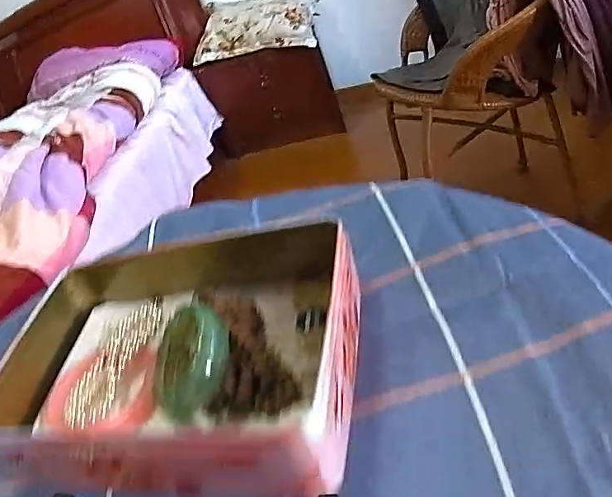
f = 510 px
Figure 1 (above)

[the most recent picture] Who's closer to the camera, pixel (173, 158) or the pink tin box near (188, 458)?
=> pink tin box near (188, 458)
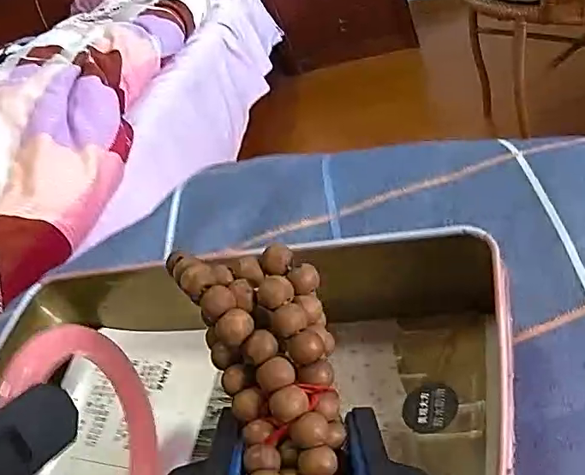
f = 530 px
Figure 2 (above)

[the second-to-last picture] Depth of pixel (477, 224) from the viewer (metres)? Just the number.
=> 0.308
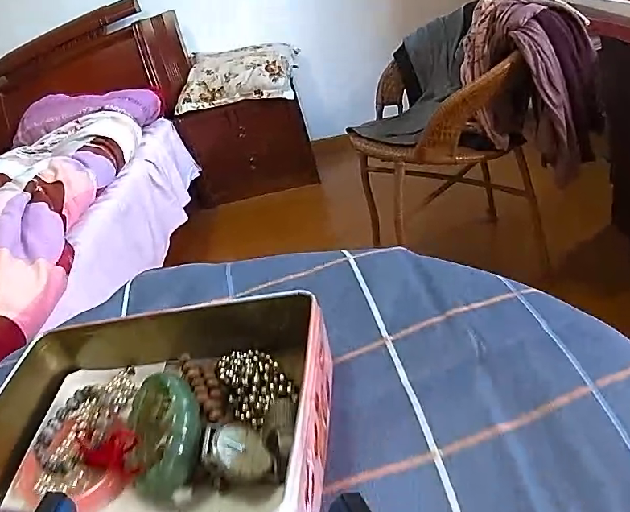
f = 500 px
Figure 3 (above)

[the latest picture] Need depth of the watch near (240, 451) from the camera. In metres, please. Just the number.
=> 0.213
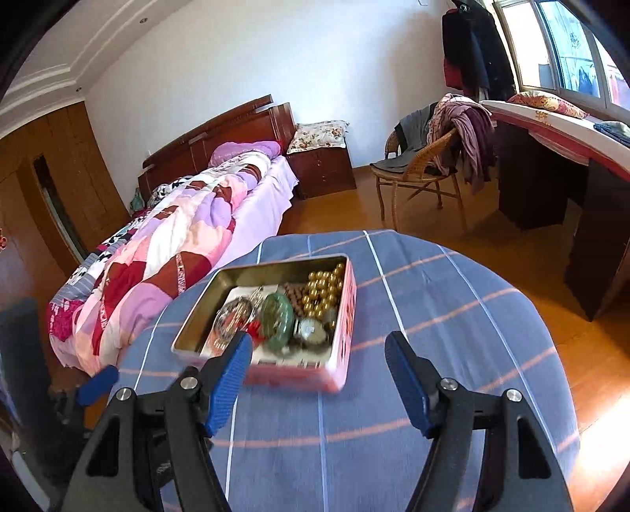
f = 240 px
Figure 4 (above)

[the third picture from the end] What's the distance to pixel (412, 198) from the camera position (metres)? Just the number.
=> 0.230
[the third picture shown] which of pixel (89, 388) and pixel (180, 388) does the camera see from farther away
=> pixel (89, 388)
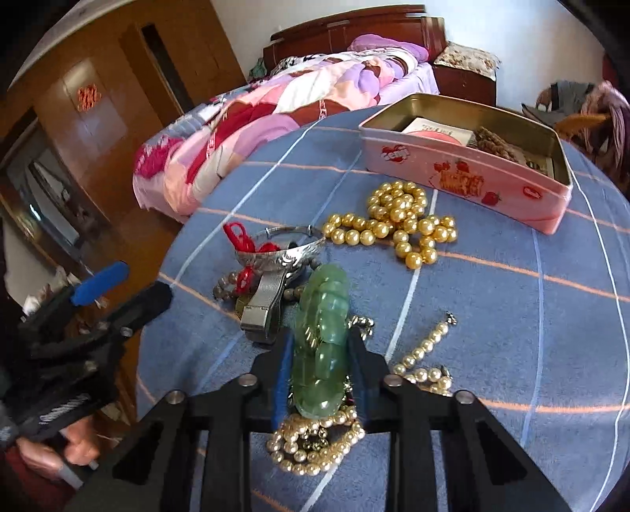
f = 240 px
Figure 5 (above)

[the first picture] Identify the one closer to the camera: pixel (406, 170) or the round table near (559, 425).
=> round table near (559, 425)
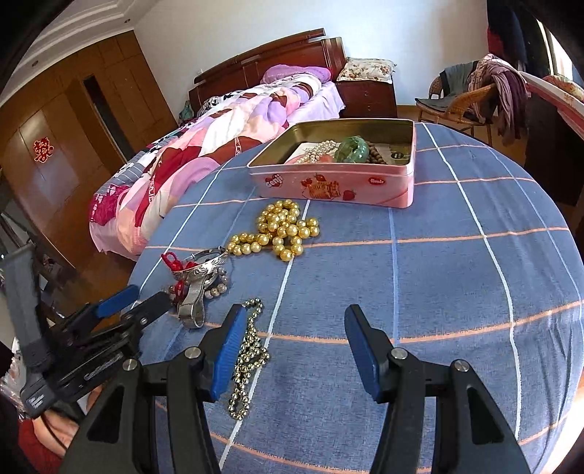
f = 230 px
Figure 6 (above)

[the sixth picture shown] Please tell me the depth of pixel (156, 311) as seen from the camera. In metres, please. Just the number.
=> 0.155
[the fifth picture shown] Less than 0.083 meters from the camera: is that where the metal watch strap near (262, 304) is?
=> no
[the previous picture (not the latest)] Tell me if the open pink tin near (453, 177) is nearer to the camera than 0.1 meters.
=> no
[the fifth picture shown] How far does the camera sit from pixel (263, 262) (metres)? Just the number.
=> 0.153
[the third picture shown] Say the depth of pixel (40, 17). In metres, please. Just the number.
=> 2.005
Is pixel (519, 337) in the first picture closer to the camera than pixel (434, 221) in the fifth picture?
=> no
